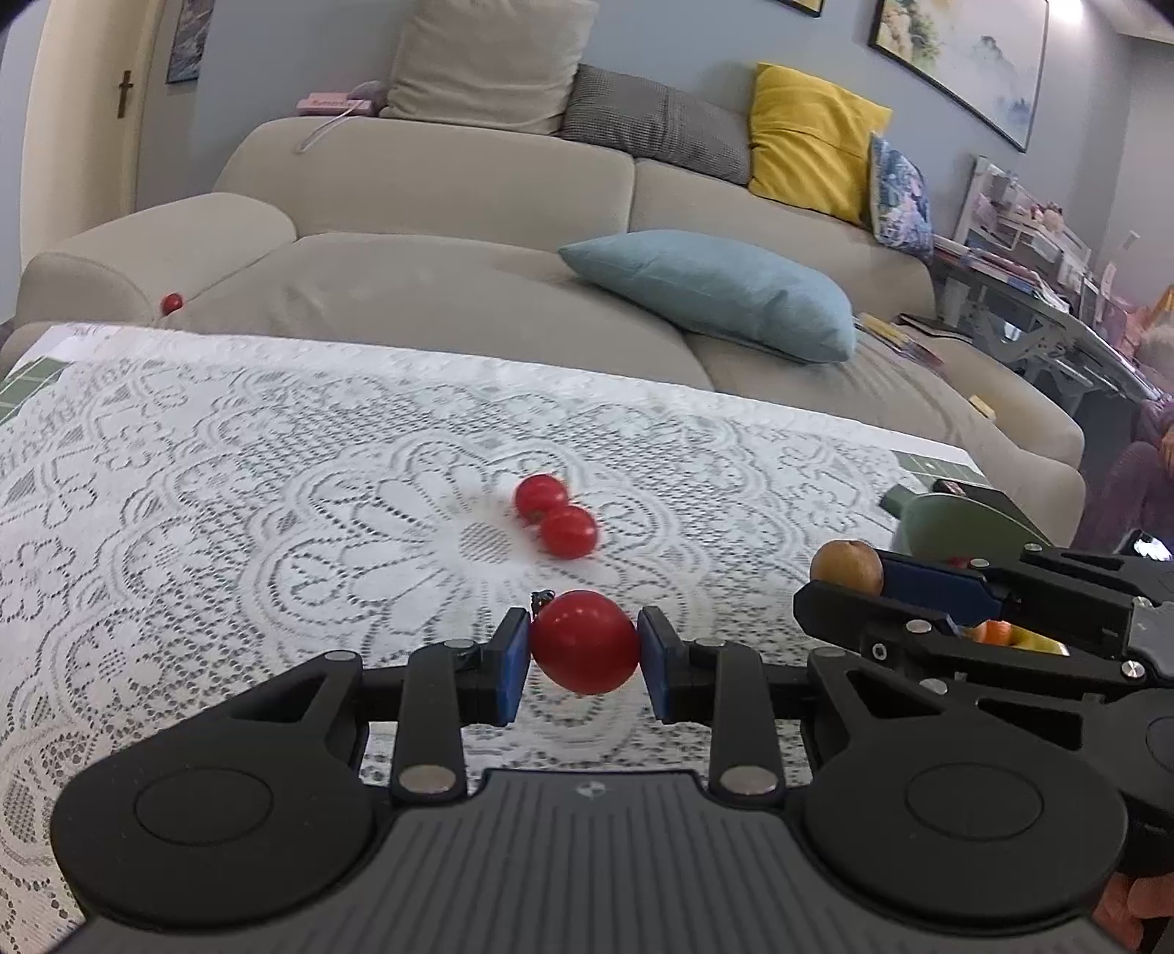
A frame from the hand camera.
Q1. Am I right that the red cherry tomato at pixel (585,643) is wider than 7 centimeters? Answer yes or no.
A1. No

Q2. Distance from the light blue cushion at pixel (727,289) to the red cherry tomato at pixel (585,643)? Use a full sentence.
A2. The red cherry tomato at pixel (585,643) and the light blue cushion at pixel (727,289) are 68.9 centimeters apart.

